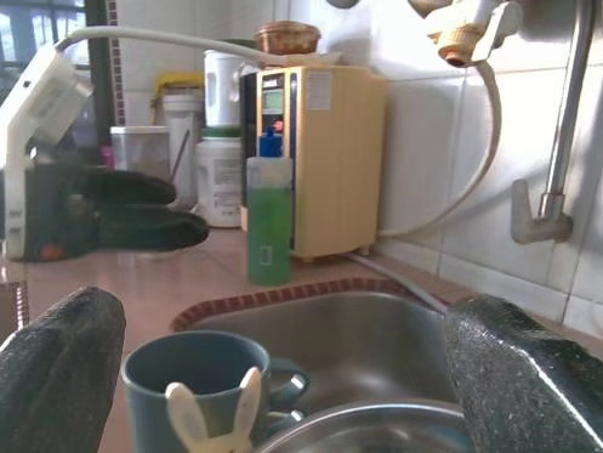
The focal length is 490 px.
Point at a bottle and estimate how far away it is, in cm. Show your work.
Location: (269, 170)
Edges: (269, 129), (269, 284)
Apparent size = 284 - 129 = 155 px
Real size ≈ 20.8 cm
Distance from the camera = focal length × real size / apparent size = 490 × 20.8 / 155 = 65.8 cm
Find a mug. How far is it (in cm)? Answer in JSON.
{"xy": [197, 434], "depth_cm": 25.4}
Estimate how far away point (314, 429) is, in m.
0.232
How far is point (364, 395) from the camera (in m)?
0.695
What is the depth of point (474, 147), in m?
0.634
